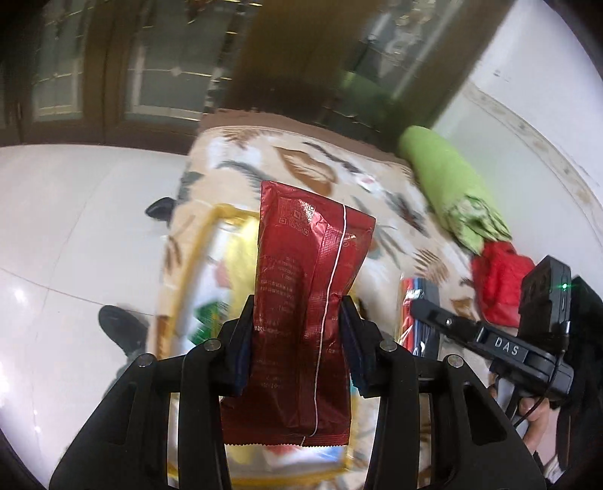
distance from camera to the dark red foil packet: 11.2cm.
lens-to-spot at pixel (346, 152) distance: 61.0cm.
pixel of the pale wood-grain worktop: No pale wood-grain worktop in this image.
